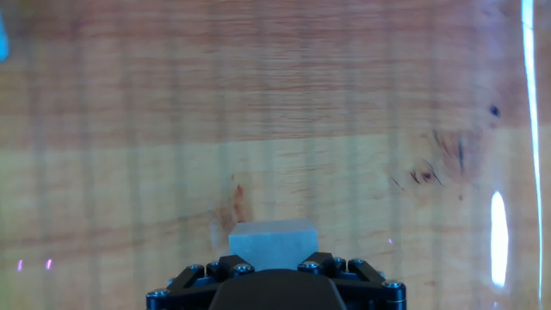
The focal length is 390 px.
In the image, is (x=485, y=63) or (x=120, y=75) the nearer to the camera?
(x=120, y=75)

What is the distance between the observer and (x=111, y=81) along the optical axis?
1.133ft

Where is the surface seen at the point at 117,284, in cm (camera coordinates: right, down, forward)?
(-14.7, 11.3, 35.5)

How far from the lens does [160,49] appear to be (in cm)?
34.8

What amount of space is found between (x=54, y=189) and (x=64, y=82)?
3.75 inches

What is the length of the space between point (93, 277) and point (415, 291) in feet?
0.994

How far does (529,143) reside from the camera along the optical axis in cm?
38.3

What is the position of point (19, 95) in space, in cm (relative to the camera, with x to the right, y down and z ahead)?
(-22.6, -5.7, 33.9)

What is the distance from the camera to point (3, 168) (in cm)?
34.1

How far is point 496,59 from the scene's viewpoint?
1.234 feet

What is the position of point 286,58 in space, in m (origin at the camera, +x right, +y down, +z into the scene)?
(0.007, -0.094, 0.358)

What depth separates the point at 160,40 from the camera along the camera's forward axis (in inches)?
13.67

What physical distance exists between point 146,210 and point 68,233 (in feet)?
0.233

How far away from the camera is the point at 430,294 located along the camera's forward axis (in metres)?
0.382

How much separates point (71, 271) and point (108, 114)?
14.6 cm

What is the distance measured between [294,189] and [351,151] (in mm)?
66

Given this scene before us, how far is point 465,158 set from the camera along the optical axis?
378 millimetres

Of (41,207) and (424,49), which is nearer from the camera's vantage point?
(41,207)

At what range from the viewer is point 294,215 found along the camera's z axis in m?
0.366

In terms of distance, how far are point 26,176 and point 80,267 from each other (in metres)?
0.093

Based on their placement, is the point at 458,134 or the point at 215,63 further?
the point at 458,134
